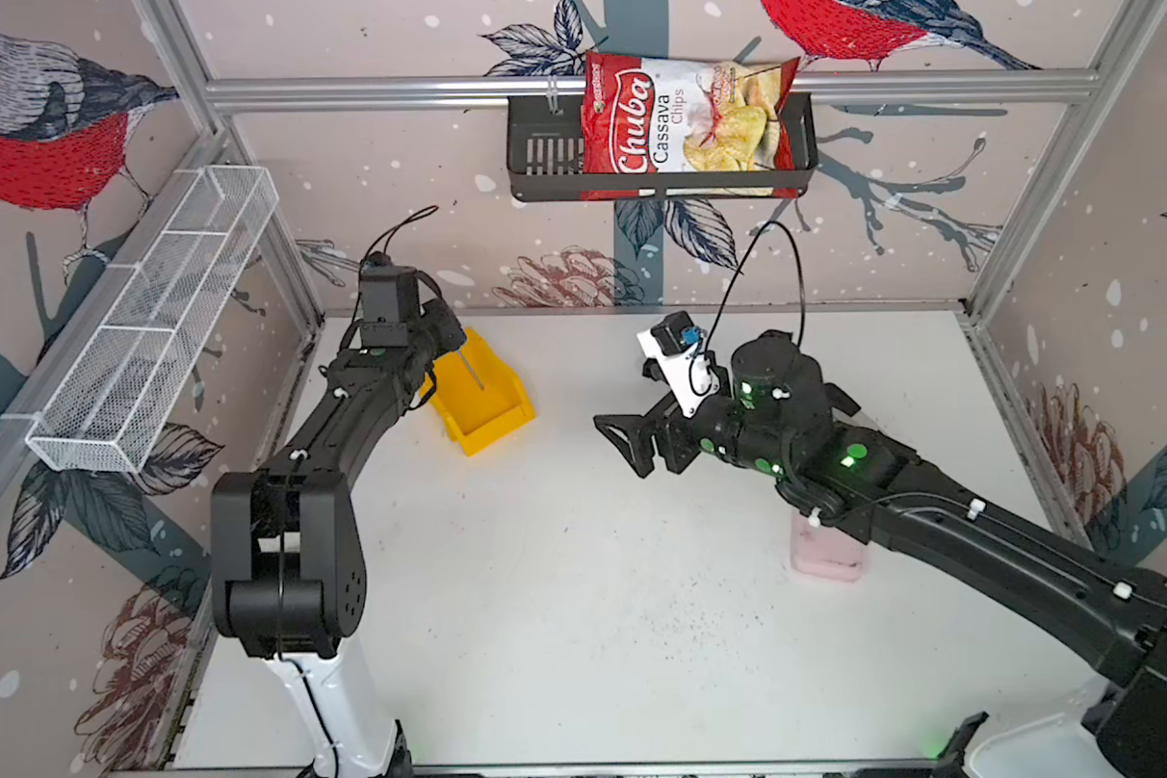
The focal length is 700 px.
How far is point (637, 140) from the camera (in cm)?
89.8
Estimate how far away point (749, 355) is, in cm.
57.9
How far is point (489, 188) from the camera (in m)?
1.093
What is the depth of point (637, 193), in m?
0.921
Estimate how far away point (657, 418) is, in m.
0.649
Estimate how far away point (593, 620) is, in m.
0.889
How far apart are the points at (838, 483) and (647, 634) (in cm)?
43.3
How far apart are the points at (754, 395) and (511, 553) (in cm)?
51.4
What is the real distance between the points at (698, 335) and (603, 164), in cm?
38.9
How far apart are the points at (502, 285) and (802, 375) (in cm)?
78.7
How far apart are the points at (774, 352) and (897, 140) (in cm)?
63.4
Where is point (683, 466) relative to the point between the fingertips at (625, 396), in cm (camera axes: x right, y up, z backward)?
5.4, -6.5, 6.9
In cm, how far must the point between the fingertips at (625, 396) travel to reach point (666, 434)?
11.1
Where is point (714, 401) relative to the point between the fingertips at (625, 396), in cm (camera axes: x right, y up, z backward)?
8.2, -0.2, 8.5
